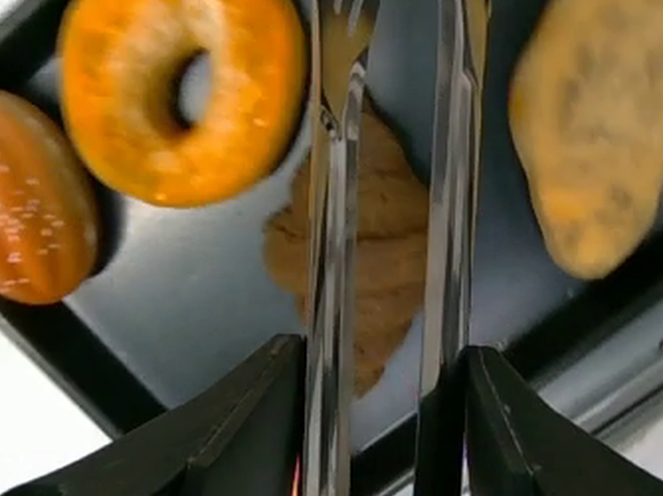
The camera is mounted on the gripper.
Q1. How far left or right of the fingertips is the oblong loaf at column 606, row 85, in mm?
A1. right: 73 millimetres

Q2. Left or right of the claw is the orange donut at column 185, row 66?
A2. left

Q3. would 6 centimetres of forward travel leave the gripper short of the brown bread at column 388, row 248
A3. yes

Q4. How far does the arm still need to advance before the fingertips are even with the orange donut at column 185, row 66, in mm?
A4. 170 millimetres

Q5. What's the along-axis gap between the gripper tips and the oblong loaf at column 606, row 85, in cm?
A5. 14.2 centimetres

